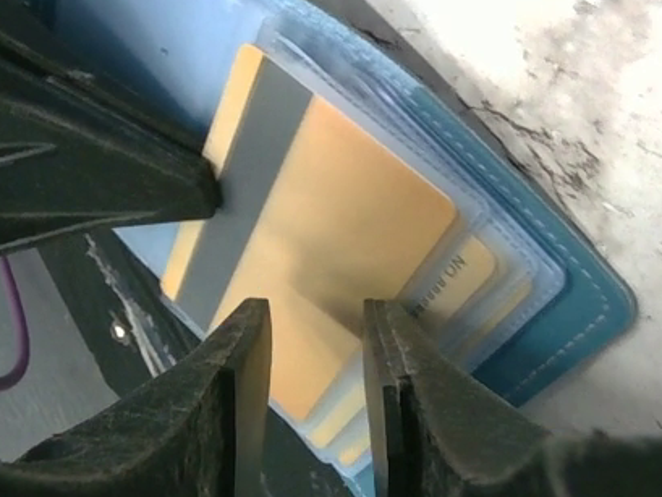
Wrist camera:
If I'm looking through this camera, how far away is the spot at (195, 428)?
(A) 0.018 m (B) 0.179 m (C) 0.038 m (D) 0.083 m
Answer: D
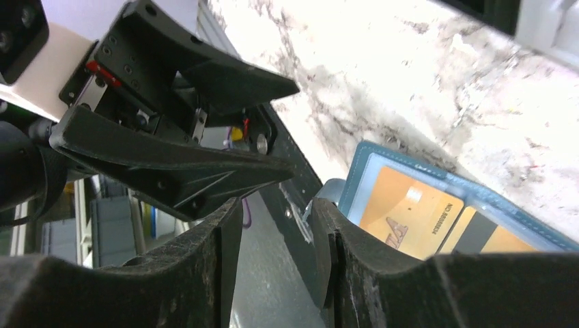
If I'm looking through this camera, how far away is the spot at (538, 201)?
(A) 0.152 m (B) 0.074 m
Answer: A
